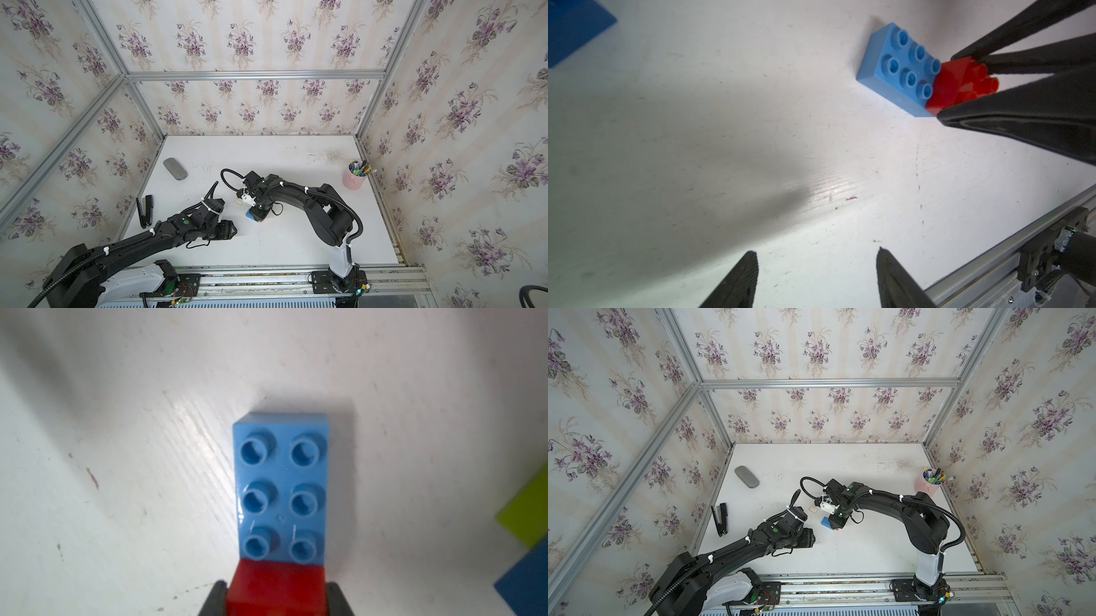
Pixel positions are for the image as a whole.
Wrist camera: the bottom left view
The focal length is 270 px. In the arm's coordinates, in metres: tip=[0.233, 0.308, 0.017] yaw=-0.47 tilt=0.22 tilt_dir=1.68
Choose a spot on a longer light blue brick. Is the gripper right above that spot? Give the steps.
Longer light blue brick: pixel (283, 488)
Where the gripper would land: (273, 599)
Offset right in the image ≈ 0.003 m
Offset up in the image ≈ 0.040 m
Image right, in the arm's axes = (cos(yaw), sin(yaw)) = (cos(-0.47), sin(-0.47)) = (0.892, -0.453)
Image up, in the arm's axes = (-sin(yaw), cos(yaw)) = (0.453, 0.892)
Move = offset right × image right + offset up × image up = 0.003 × (0.892, -0.453) + 0.040 × (0.453, 0.892) = (0.021, 0.034) m
Target = tip + move = (0.233, 0.308) + (0.021, 0.034) = (0.254, 0.342) m
Distance to move = √(0.021² + 0.034²) = 0.040 m
Lined up (within 0.02 m)? 0.040 ≥ 0.02, so no
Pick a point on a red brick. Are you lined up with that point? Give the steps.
Red brick: pixel (275, 605)
Where the gripper would land: (273, 599)
Offset right in the image ≈ 0.003 m
Offset up in the image ≈ 0.013 m, ignoring height (the point only appears below the landing spot because of the viewpoint)
Image right, in the arm's axes = (cos(yaw), sin(yaw)) = (cos(-0.47), sin(-0.47)) = (0.892, -0.453)
Image up, in the arm's axes = (-sin(yaw), cos(yaw)) = (0.453, 0.892)
Move = offset right × image right + offset up × image up = 0.003 × (0.892, -0.453) + 0.013 × (0.453, 0.892) = (0.009, 0.010) m
Target = tip + move = (0.233, 0.308) + (0.009, 0.010) = (0.242, 0.318) m
Distance to move = √(0.009² + 0.010²) = 0.013 m
Lined up (within 0.02 m)? 0.013 < 0.02, so yes
